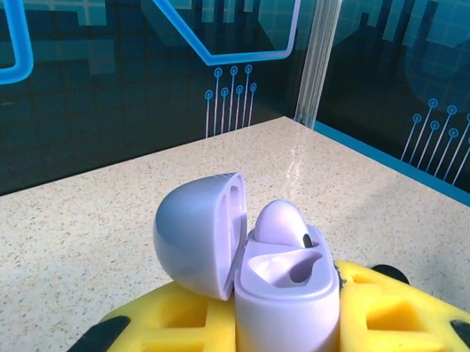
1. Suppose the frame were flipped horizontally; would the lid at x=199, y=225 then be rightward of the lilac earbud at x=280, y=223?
Yes
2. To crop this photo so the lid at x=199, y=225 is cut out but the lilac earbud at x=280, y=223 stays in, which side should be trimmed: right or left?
Left
